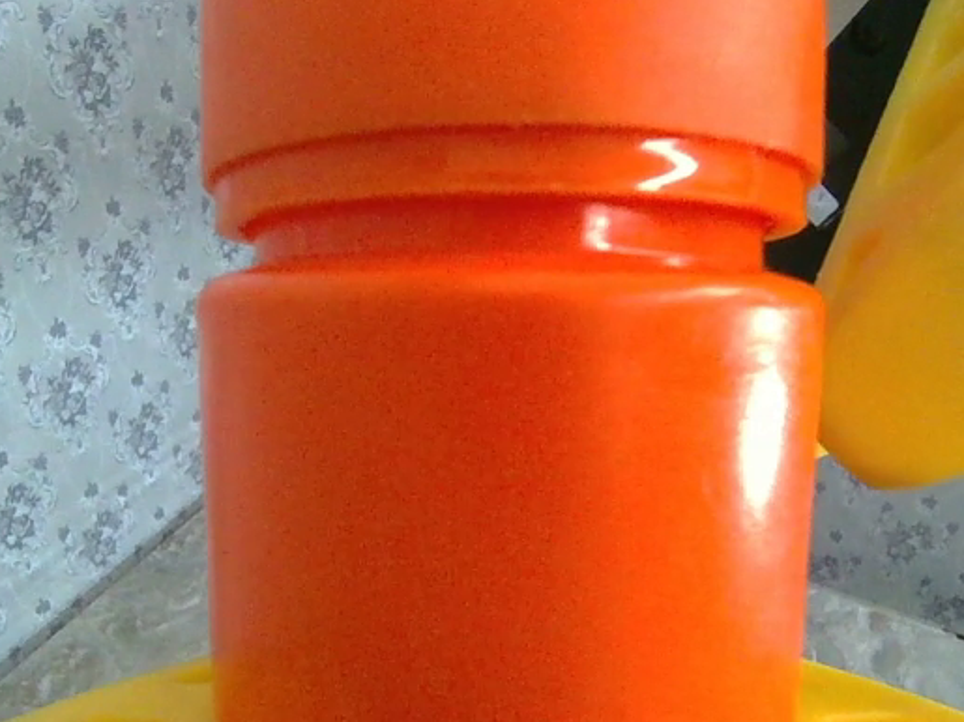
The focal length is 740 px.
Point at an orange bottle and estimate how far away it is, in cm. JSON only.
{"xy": [511, 369], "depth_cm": 4.6}
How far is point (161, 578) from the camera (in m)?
0.573
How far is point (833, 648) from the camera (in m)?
0.597
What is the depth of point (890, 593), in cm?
70.4
